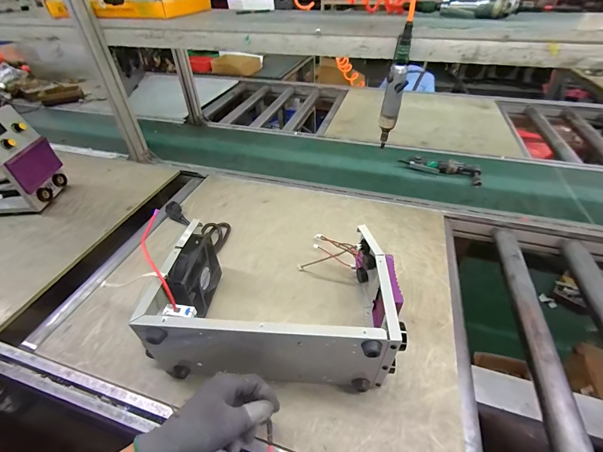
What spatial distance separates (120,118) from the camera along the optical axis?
89.9 cm

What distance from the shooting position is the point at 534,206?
78.6 cm

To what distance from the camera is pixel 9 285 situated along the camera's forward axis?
0.600m

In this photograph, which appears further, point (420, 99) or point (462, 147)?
point (420, 99)

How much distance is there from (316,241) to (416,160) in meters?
0.478

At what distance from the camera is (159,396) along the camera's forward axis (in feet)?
1.493

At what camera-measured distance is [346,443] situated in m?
0.402

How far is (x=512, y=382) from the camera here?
72.4 centimetres

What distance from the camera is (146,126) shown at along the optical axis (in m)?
1.190

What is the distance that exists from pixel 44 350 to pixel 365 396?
556 mm

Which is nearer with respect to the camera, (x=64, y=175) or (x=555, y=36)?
(x=555, y=36)

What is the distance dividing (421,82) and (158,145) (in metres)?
2.311

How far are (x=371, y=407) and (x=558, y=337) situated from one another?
1516 mm

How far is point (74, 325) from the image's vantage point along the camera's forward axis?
0.544 meters

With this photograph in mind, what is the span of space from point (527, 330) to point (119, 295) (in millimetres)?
798

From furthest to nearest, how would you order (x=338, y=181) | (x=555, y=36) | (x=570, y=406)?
(x=338, y=181) > (x=555, y=36) > (x=570, y=406)

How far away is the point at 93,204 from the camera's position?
2.670 ft

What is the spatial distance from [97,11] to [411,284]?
3.280 feet

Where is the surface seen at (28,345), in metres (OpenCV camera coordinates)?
(-0.496, 0.216, 0.528)

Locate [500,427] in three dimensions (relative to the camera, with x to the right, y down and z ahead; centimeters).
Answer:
(59.1, 59.7, 86.3)

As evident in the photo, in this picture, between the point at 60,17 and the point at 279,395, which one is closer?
the point at 279,395

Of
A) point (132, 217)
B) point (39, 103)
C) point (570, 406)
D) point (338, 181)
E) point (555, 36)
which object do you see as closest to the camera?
point (570, 406)

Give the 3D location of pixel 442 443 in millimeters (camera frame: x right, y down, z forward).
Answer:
(193, 298, 399)
